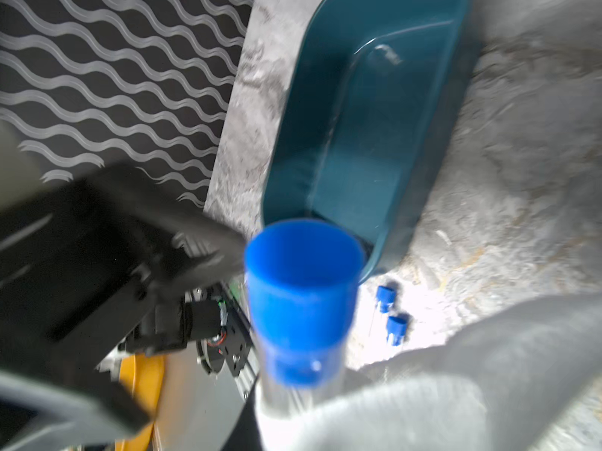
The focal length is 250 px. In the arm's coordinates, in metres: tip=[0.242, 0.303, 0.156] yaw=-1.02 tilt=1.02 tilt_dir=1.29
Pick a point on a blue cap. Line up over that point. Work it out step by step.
Blue cap: at (385, 293)
Going straight down, the gripper lands at: (449, 323)
Gap right in the picture ≈ -0.047 m
Gap up in the picture ≈ 0.019 m
Picture right, in the arm's axes = (cos(yaw), sin(yaw)) = (cos(-1.02), sin(-1.02)) = (0.523, -0.852)
Picture up, in the arm's axes = (-sin(yaw), cos(yaw)) = (0.852, 0.523)
Move = gap right * picture right + gap up * picture up = -0.047 * (0.523, -0.852) + 0.019 * (0.852, 0.523) = (-0.008, 0.050) m
New position = tip + move = (0.242, 0.303) + (-0.008, 0.050) = (0.234, 0.353) m
Length of the move = sqrt((-0.008)^2 + 0.050^2) = 0.051 m
Lined up before the move (within 0.02 m)? 0.051 >= 0.02, so no
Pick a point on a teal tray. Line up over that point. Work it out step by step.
Teal tray: at (387, 58)
Going straight down, the gripper lands at: (449, 323)
Gap right in the picture ≈ -0.028 m
Gap up in the picture ≈ 0.235 m
Picture right, in the arm's axes = (cos(yaw), sin(yaw)) = (cos(-1.02), sin(-1.02)) = (0.523, -0.852)
Picture up, in the arm's axes = (-sin(yaw), cos(yaw)) = (0.852, 0.523)
Move = gap right * picture right + gap up * picture up = -0.028 * (0.523, -0.852) + 0.235 * (0.852, 0.523) = (0.186, 0.147) m
New position = tip + move = (0.242, 0.303) + (0.186, 0.147) = (0.428, 0.450) m
Length of the move = sqrt(0.186^2 + 0.147^2) = 0.237 m
Lined up before the move (within 0.02 m)? 0.237 >= 0.02, so no
